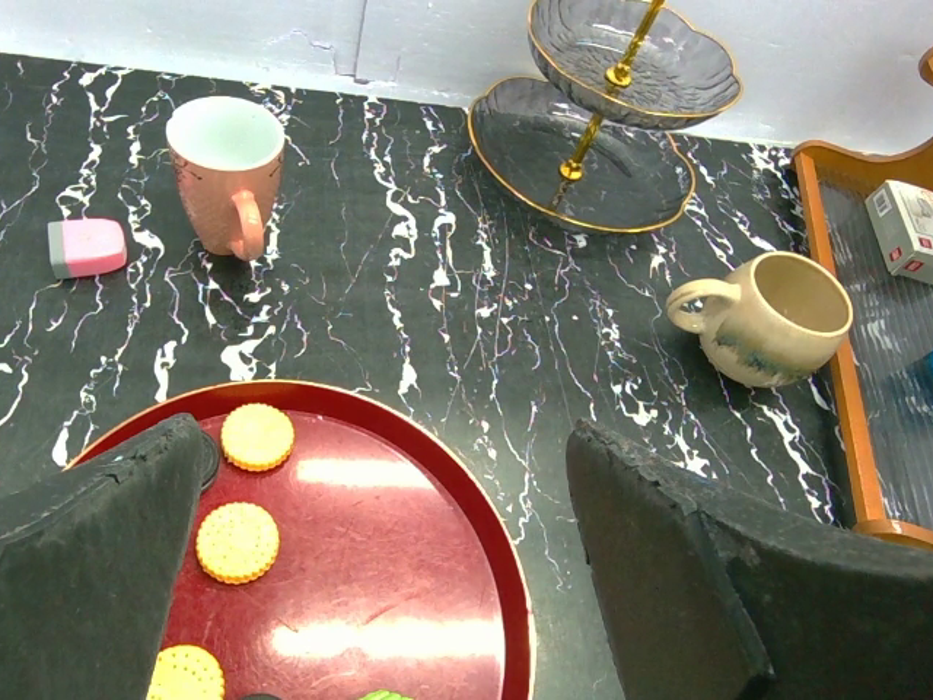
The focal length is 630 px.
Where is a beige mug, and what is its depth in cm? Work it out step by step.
Position in the image: (770, 321)
Endpoints: (742, 265), (787, 382)
Apparent size = √((787 - 742)² + (382 - 265)²) = 125 px
True size ≈ 9.9 cm
Distance from the camera = focal length · true size / apparent size = 630 · 9.9 / 125 = 49.9 cm
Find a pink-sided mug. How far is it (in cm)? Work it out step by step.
Position in the image: (225, 131)
Endpoints: (207, 249), (232, 98)
Apparent size = √((232 - 207)² + (249 - 98)²) = 153 px
True size ≈ 11.4 cm
Distance from the camera = focal length · true size / apparent size = 630 · 11.4 / 153 = 46.9 cm
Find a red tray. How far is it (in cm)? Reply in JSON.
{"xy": [388, 605], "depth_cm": 38.2}
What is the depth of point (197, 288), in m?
0.492
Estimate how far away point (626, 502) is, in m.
0.111
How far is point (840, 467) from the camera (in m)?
0.510
